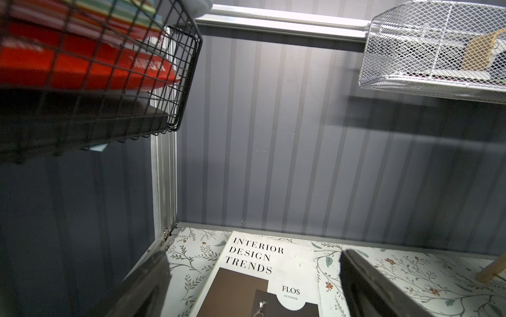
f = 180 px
left or right the book @ (261, 282) = Right.
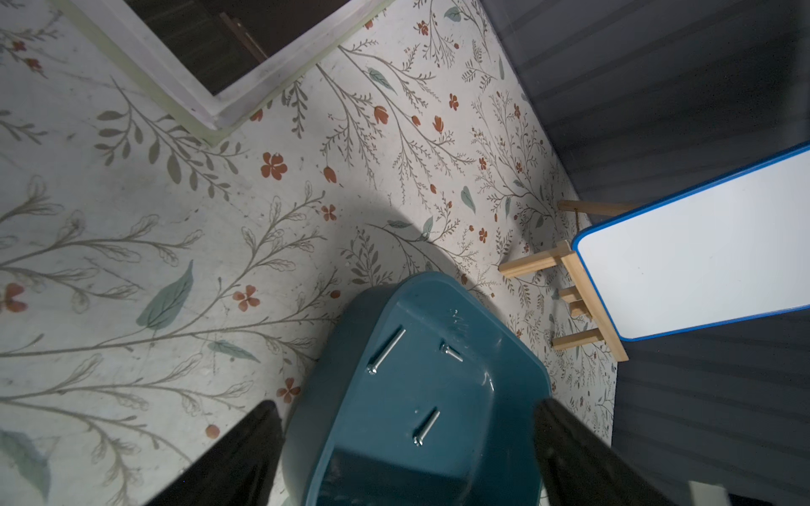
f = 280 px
left or right the wooden easel = Right.
